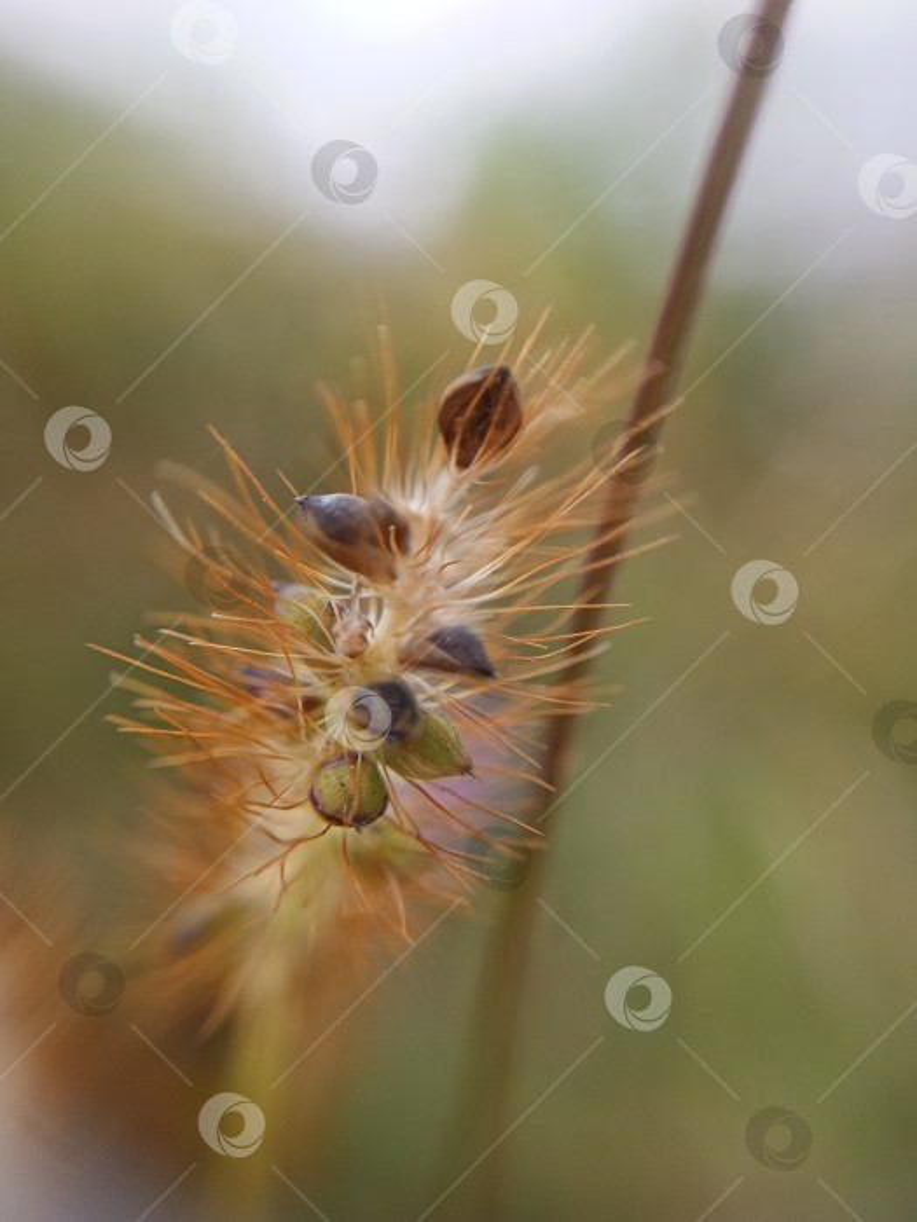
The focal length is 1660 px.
depth of the green seed at [428, 751]
Report lengths in centimetres.
~4.4cm
Quick one: depth of the brown seed at [357, 533], in centimetres?
~4.4cm
